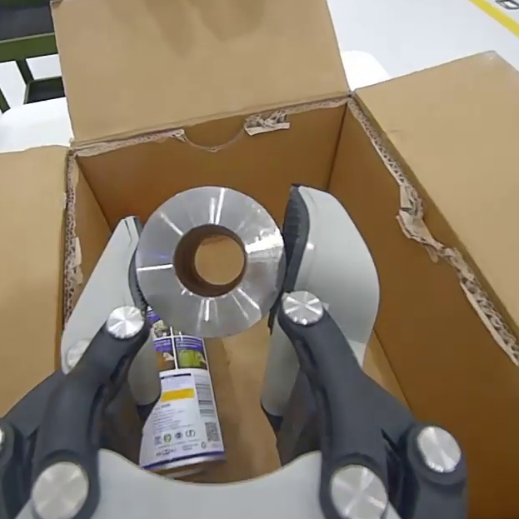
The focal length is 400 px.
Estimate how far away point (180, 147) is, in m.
0.317
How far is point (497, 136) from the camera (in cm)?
26.0
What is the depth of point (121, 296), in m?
0.102
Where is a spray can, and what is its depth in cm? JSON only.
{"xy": [183, 433], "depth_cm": 26.1}
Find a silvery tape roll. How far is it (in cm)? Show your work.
Position in the image: (202, 308)
Opposite edges: (209, 187), (209, 336)
Size in pixels = 336 - 187 = 149 px
Physical size ≈ 4.1 cm
Depth = focal length · physical size / size in pixels = 400 · 4.1 / 149 = 11.0 cm
